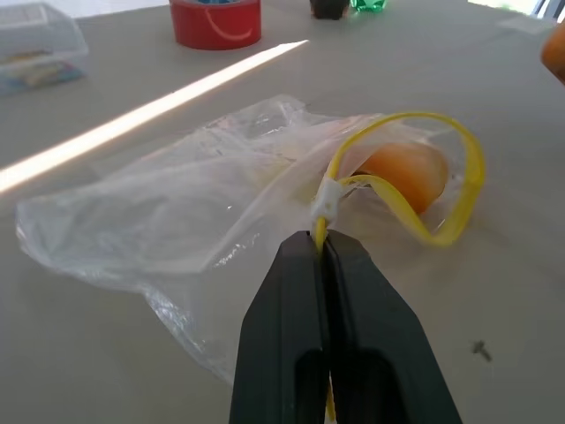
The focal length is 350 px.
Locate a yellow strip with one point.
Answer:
[473,180]

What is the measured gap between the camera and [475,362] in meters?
0.136

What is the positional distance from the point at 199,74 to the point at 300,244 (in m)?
0.324

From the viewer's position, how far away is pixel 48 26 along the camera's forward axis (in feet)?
1.230

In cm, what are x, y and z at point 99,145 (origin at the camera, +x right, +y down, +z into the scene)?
(-13.5, -5.1, 25.7)

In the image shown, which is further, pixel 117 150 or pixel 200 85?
pixel 200 85

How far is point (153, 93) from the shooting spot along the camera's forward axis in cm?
32.4

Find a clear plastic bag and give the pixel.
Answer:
[189,212]

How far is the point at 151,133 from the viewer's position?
10.60 inches

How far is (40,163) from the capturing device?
239 mm

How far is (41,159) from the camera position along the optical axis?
243 millimetres

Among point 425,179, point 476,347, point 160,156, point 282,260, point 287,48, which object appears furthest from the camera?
point 287,48

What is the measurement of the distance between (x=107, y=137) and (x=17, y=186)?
70mm

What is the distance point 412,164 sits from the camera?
7.11 inches

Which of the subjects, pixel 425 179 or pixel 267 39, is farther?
pixel 267 39

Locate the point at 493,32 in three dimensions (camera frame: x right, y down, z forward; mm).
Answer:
(294, -255, 484)

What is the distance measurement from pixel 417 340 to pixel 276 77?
0.336 metres

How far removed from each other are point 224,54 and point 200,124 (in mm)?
168

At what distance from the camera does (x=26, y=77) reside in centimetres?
31.6
